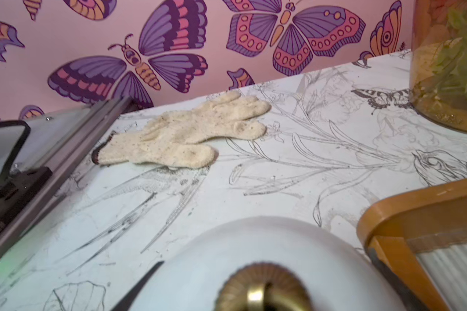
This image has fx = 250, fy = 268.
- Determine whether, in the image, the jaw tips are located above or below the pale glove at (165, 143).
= below
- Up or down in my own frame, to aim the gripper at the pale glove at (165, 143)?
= down
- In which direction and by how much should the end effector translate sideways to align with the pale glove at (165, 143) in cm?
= left by 12.5
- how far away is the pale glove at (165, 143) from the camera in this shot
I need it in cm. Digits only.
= 29.5
